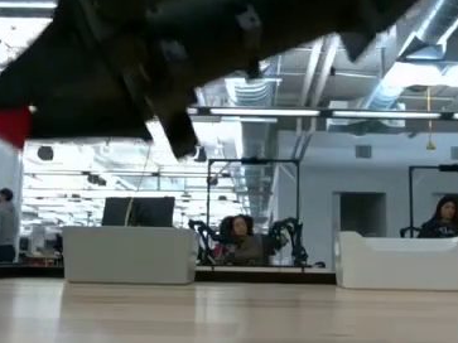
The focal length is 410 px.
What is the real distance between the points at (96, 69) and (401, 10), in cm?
19.1
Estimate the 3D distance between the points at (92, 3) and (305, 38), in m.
0.13
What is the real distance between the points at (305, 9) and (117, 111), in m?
0.12
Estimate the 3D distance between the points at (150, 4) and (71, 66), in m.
0.05
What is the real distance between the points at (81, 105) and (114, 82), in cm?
5.6
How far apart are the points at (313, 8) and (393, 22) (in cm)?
8.3
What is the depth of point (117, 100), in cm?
24.5
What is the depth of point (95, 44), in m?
0.18
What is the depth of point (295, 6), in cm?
21.7
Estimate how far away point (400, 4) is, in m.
0.25
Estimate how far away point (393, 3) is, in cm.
25.2
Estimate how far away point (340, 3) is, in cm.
22.4
